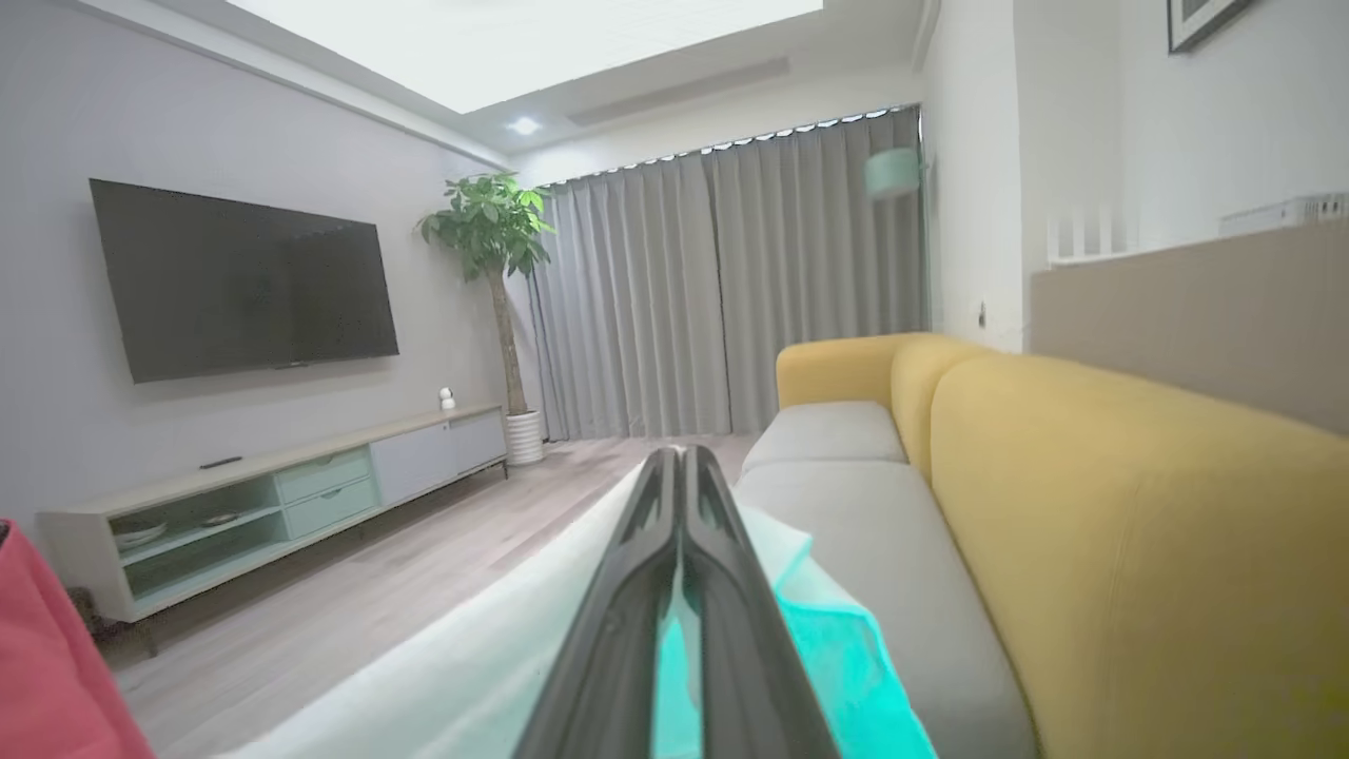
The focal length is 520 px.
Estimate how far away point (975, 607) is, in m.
0.845
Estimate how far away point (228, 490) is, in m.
1.928
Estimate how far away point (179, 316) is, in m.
1.953
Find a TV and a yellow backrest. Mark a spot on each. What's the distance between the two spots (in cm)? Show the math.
TV: pixel (250, 291), depth ≈ 221.0 cm
Yellow backrest: pixel (1145, 502), depth ≈ 50.5 cm
Offset in the image plane ≈ 240.5 cm
Depth offset = 221.0 − 50.5 = 170.5 cm
Total distance = √(offset in the image plane² + depth offset²) = √(240.5² + 170.5²) = 294.8 cm
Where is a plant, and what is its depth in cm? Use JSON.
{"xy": [489, 225], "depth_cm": 342.1}
